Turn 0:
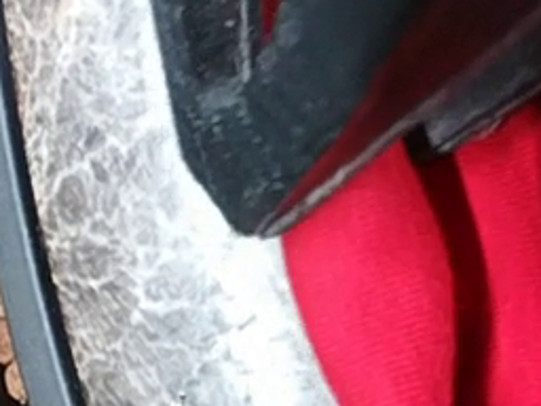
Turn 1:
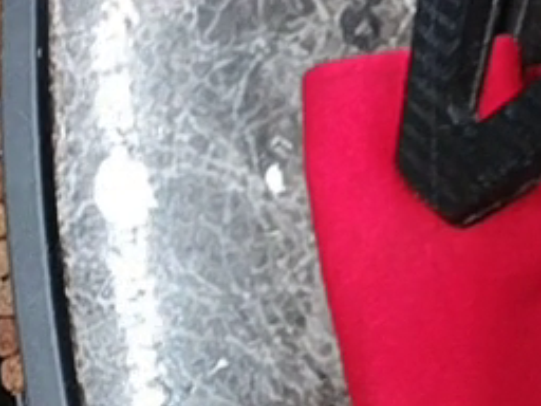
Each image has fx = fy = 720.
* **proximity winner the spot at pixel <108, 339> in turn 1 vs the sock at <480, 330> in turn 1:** The sock at <480, 330> in turn 1
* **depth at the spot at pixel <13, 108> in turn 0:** 4.7 inches
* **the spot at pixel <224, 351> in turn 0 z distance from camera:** 4.2 inches
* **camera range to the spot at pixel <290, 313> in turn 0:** 4.1 inches
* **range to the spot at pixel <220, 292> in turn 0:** 4.2 inches
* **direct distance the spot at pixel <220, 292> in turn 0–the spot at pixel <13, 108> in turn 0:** 1.9 inches
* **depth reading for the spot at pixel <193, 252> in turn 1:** 5.1 inches
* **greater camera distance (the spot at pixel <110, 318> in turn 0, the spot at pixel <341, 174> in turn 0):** The spot at pixel <110, 318> in turn 0
